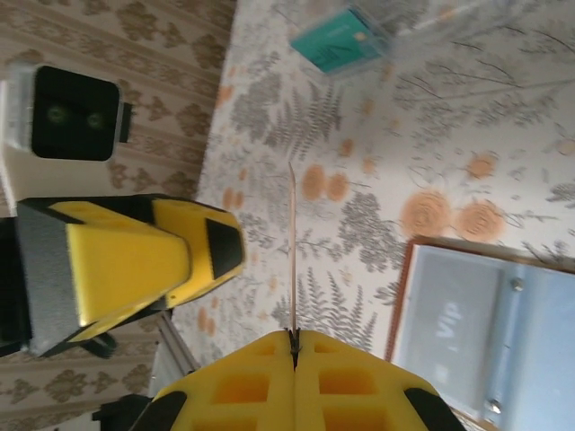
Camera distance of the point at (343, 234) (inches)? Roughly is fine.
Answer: 13 in
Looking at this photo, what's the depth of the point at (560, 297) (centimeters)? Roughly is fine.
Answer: 18 cm
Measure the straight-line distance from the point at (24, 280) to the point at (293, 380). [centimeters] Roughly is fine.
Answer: 14 cm
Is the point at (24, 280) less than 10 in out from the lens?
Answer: yep
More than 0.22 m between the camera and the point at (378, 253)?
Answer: yep
